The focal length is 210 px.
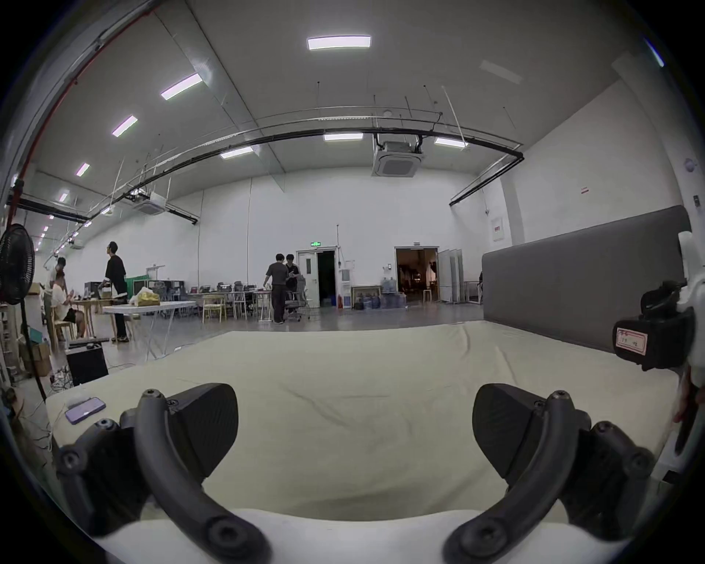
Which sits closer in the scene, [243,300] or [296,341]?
[296,341]

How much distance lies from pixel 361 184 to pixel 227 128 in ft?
16.171

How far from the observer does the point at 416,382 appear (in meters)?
0.602

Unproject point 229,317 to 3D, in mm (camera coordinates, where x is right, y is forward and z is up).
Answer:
(-3503, 5227, -977)

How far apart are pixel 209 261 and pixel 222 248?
32.13 inches

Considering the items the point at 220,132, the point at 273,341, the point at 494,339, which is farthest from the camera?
the point at 220,132

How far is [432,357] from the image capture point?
788mm

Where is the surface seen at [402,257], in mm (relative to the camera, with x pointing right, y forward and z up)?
(1853, 7555, 928)

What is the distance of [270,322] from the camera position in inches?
190.82

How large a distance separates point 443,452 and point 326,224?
7381mm

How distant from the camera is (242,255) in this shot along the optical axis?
7.096m

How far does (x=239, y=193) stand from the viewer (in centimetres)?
714.0

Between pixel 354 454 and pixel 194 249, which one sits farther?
pixel 194 249

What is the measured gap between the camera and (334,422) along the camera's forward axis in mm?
420

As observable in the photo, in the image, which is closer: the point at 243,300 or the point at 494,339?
the point at 494,339

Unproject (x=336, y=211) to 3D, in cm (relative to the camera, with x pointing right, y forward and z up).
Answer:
(-59.8, 718.5, 256.6)

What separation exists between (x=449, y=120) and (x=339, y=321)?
238.65 inches

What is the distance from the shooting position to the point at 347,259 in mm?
7175

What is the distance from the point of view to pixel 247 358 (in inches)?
33.55

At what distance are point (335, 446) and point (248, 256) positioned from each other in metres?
7.896

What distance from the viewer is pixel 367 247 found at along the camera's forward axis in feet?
23.575

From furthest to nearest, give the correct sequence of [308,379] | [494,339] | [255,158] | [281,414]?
[255,158] → [494,339] → [308,379] → [281,414]

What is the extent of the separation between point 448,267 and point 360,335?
6.034 m
